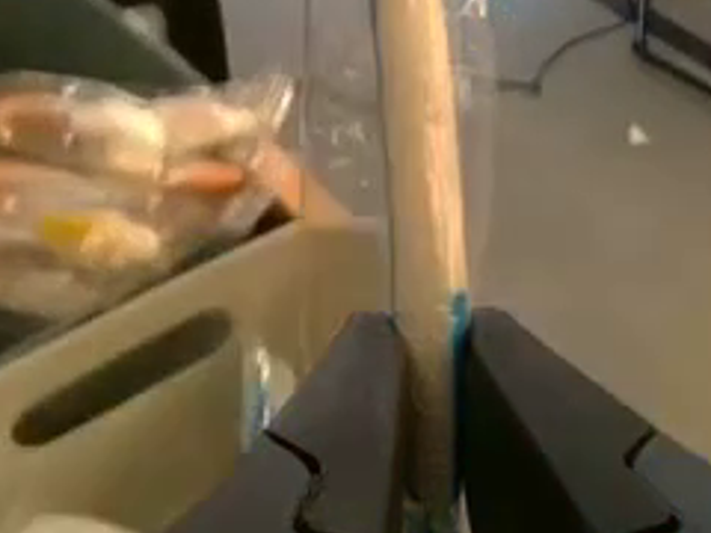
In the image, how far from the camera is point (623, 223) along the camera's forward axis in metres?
1.509

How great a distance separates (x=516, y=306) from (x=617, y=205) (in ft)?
0.908

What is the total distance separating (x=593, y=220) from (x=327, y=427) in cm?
148.7

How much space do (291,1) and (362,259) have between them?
5.653ft

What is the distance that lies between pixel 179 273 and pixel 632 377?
1.184 m

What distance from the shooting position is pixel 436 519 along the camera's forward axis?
0.097 meters

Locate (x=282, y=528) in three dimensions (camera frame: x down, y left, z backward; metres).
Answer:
(0.016, 0.004, -0.061)

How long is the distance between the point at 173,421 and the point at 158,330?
0.099 feet

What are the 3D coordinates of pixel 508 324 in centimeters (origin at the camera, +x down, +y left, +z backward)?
(0.6, -1.6, -10.0)

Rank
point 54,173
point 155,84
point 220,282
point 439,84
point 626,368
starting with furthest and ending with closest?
point 626,368 > point 155,84 > point 54,173 > point 220,282 > point 439,84

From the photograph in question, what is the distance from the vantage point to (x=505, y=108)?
5.506 feet

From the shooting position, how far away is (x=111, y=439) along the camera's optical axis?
0.235 m

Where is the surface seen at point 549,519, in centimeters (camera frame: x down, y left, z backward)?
(1.8, -1.4, -6.9)

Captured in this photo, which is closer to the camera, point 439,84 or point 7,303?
point 439,84

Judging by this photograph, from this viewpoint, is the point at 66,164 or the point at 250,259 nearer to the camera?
the point at 250,259

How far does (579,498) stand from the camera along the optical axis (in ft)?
0.214

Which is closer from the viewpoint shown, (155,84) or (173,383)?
(173,383)

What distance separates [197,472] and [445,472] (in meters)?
0.174

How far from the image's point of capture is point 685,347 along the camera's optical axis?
1.360m

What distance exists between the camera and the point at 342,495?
0.216 ft

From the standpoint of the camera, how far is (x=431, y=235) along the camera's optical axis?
9.8cm

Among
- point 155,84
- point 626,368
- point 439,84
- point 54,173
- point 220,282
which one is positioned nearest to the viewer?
point 439,84

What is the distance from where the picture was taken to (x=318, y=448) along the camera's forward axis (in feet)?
0.238
